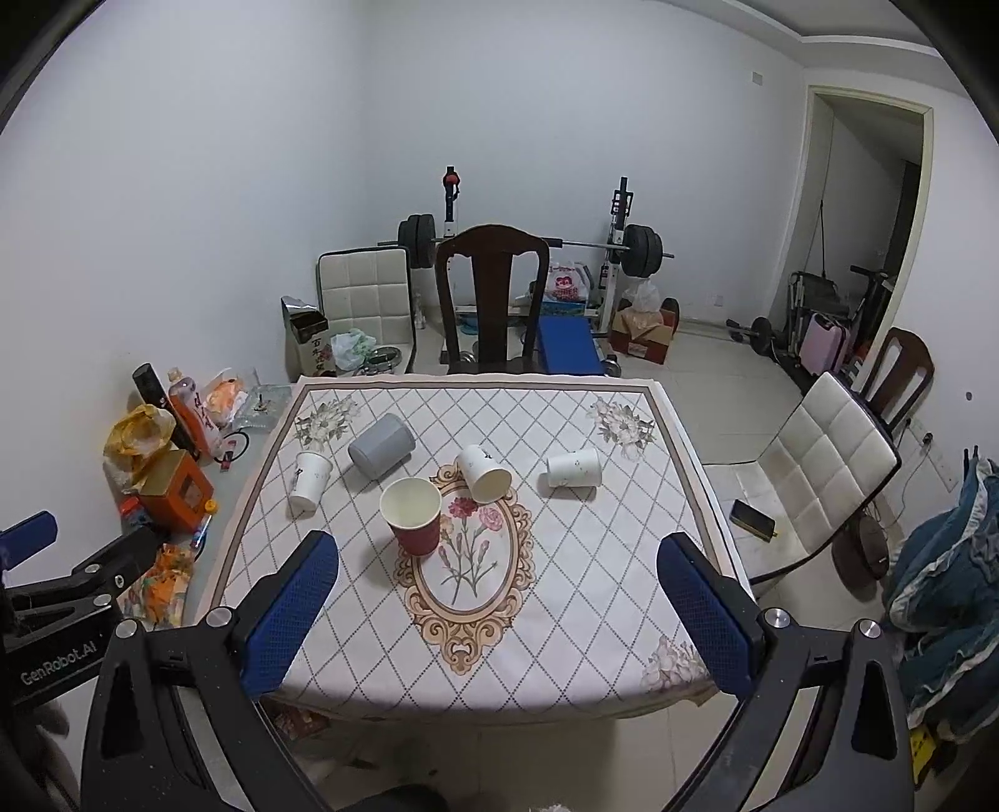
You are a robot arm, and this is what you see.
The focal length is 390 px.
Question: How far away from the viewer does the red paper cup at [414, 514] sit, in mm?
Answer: 514 millimetres from the camera.

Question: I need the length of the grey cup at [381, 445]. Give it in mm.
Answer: Probably 115 millimetres.

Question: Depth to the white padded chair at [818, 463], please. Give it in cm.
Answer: It's 83.7 centimetres away.

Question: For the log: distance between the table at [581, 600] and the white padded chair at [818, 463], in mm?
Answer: ~897 millimetres

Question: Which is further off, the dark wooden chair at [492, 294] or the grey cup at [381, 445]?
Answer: My answer is the dark wooden chair.

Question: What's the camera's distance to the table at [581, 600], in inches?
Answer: 20.4 inches, roughly.

